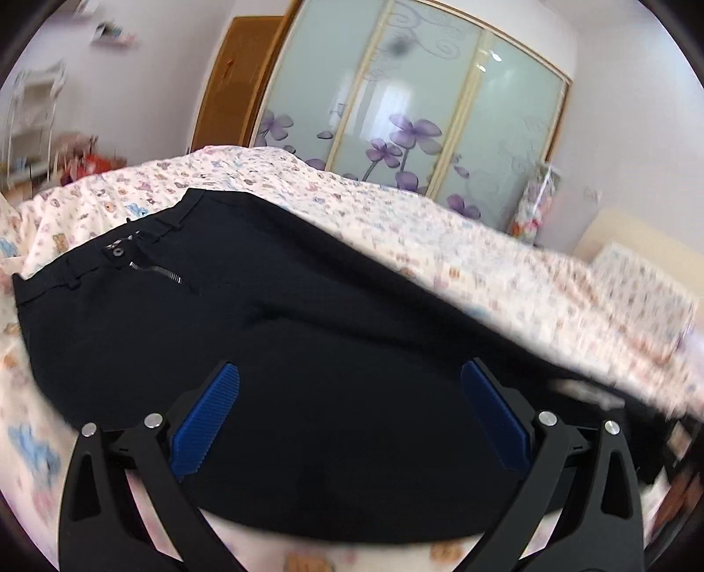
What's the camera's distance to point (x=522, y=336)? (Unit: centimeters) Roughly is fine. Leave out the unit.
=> 41
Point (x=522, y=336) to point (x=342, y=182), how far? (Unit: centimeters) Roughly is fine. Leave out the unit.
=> 88
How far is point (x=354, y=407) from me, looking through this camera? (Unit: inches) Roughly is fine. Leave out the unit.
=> 8
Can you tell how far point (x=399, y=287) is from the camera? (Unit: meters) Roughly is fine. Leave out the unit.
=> 0.33
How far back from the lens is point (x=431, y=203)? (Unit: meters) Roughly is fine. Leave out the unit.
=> 1.21
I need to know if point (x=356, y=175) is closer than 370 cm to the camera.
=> yep
